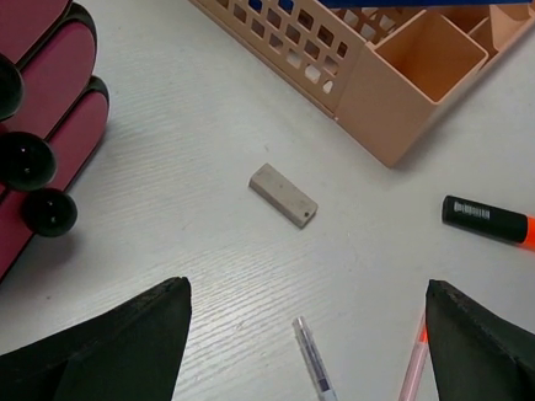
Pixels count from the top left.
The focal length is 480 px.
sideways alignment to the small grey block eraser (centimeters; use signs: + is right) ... -4
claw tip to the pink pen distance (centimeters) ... 22
